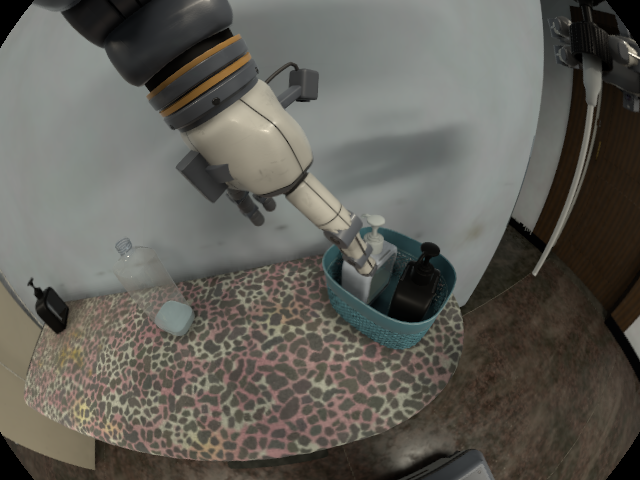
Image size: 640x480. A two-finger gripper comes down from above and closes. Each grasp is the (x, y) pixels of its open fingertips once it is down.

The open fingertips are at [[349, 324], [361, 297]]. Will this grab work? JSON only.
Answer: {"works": true}

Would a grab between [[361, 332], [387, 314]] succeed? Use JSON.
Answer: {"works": true}

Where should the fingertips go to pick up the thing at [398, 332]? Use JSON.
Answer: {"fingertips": [[353, 330], [365, 298]]}

